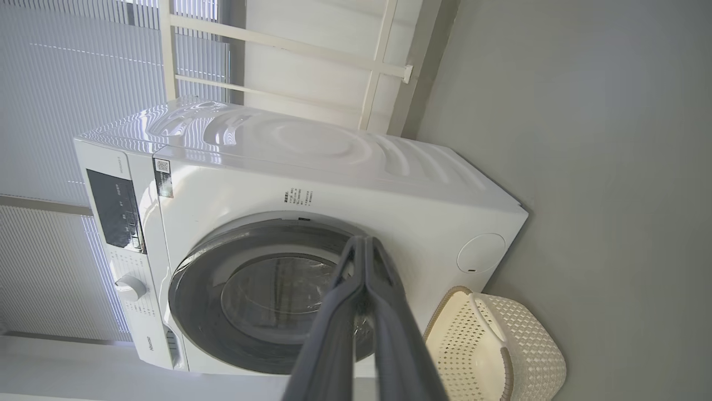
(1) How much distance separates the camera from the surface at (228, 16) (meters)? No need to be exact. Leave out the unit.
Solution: 0.88
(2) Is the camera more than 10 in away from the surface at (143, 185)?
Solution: yes
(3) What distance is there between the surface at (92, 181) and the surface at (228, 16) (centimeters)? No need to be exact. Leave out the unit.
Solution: 74
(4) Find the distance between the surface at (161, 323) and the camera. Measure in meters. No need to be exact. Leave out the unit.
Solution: 0.51
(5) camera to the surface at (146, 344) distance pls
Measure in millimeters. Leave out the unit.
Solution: 541
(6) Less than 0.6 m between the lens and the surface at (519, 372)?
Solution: yes
